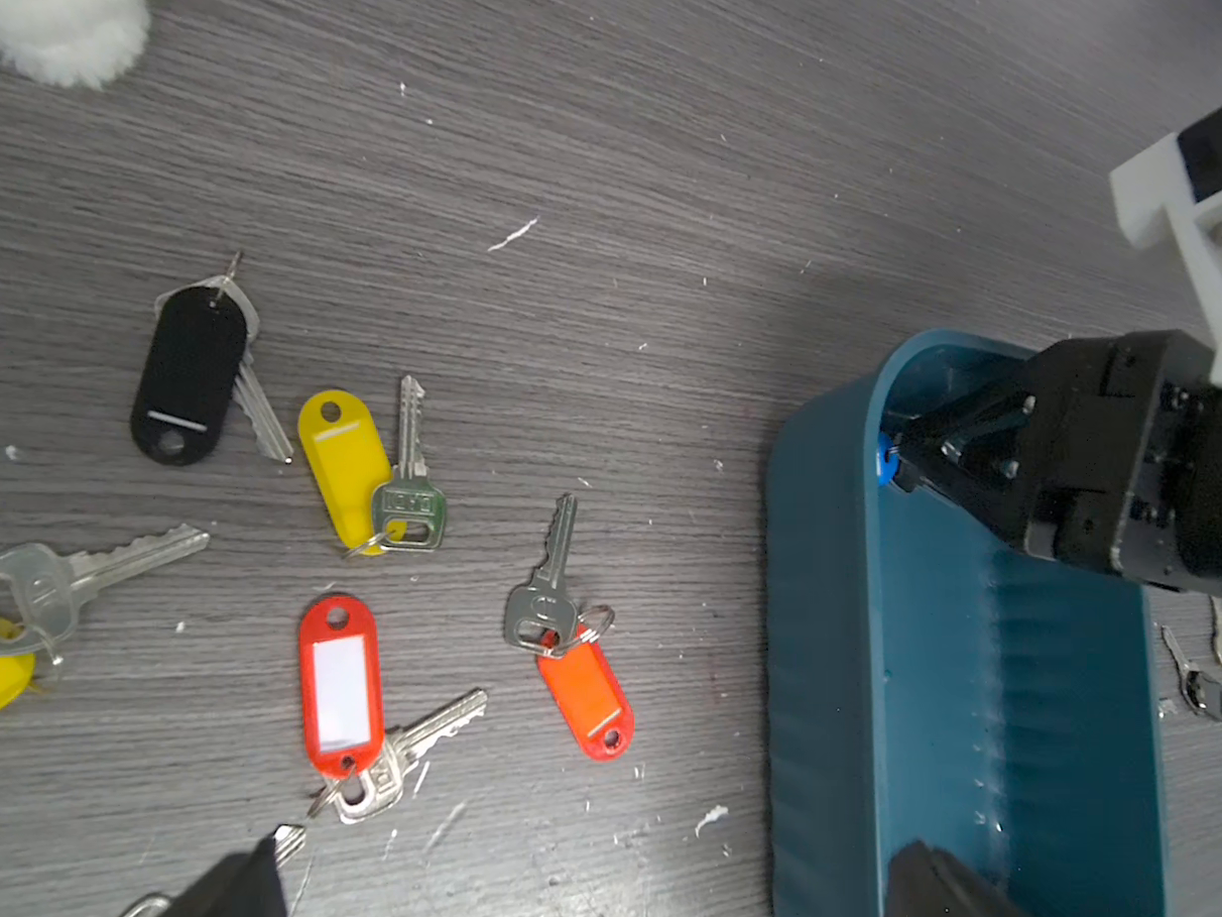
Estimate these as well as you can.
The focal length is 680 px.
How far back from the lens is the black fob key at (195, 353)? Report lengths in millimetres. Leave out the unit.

190

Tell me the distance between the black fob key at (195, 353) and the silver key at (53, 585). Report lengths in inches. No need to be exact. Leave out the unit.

3

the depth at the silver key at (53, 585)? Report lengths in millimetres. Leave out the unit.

173

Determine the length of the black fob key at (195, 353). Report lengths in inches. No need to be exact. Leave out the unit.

2

